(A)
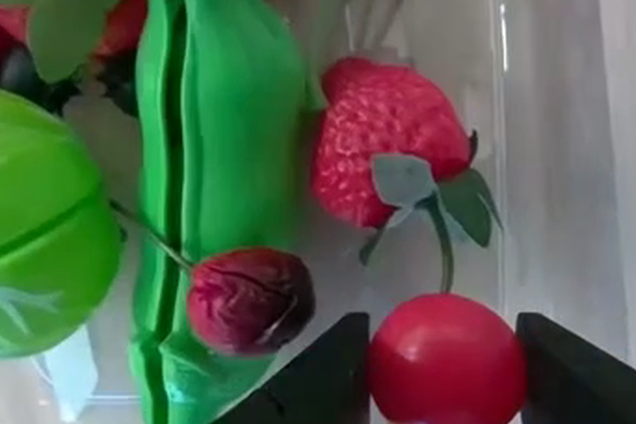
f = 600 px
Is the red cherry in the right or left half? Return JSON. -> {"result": "right"}
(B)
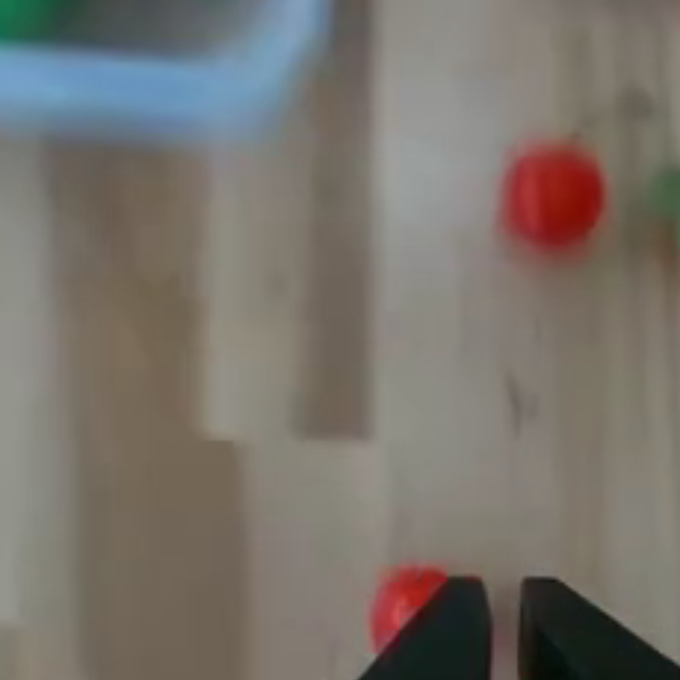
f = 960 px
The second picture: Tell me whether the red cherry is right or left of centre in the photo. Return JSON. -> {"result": "right"}
